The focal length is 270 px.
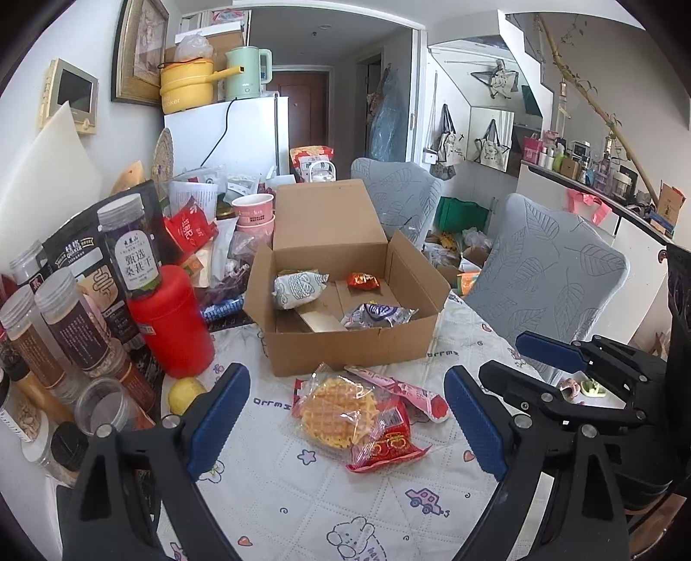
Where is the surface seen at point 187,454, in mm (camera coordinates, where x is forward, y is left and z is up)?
(58, 47, -49)

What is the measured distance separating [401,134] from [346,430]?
215.7 cm

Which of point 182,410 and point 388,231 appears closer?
point 182,410

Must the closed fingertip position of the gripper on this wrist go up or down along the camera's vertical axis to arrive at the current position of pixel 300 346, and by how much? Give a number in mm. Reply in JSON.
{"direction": "down", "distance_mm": 34}

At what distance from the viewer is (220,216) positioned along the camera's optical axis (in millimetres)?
571

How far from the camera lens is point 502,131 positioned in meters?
1.887

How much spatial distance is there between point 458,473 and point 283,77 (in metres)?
4.212

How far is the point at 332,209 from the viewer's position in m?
0.579

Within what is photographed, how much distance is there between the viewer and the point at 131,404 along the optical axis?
205mm

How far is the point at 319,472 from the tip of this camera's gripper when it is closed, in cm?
20.6

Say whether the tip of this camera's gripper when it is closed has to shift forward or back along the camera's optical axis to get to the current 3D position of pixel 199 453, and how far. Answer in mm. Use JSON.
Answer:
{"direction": "back", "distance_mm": 69}

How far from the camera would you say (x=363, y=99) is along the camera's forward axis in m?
2.534

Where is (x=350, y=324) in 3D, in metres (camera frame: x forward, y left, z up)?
(0.424, -0.010, -0.052)

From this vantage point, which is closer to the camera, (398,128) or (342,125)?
(398,128)

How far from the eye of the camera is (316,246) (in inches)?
19.95

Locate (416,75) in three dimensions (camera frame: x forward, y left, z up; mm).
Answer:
(1438, -540, 1620)

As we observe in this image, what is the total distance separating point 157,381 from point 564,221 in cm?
102.3

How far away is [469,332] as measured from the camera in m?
0.428

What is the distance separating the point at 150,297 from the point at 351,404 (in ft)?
0.893

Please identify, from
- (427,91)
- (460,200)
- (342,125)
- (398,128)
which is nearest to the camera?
(427,91)

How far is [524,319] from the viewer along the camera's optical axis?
61.5 centimetres

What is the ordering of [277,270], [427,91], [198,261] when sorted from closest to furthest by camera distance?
[198,261]
[277,270]
[427,91]

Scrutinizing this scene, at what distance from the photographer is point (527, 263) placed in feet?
2.040

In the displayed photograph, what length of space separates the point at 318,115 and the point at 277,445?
407.4 cm

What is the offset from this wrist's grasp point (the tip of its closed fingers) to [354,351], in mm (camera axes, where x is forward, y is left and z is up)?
(215, -13, -45)

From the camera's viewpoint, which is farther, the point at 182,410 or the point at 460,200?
the point at 460,200

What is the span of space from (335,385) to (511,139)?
288.5 centimetres
